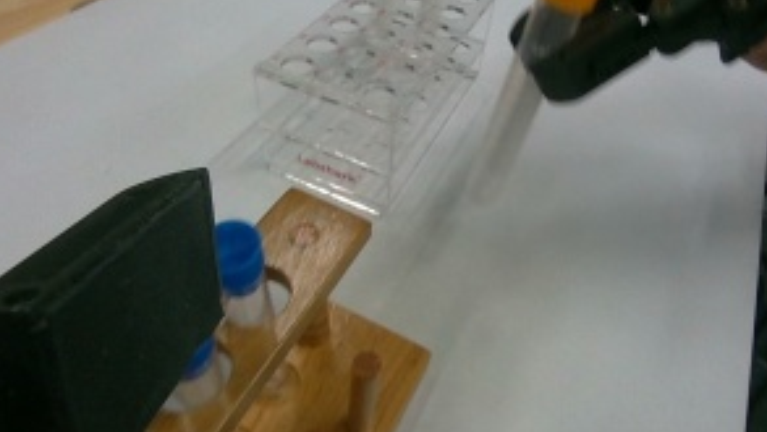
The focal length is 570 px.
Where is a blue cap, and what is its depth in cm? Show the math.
Pixel: (242, 263)
Opposite edges: (239, 221), (239, 294)
Size in pixels = 294 - 221 = 73 px
True size: about 2.0 cm
Depth = focal length * true size / size in pixels = 570 * 2.0 / 73 = 15.6 cm
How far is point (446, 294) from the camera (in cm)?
29.1
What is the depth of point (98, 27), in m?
0.412
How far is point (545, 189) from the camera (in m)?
0.352
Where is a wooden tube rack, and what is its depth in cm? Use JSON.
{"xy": [284, 407], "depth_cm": 22.6}
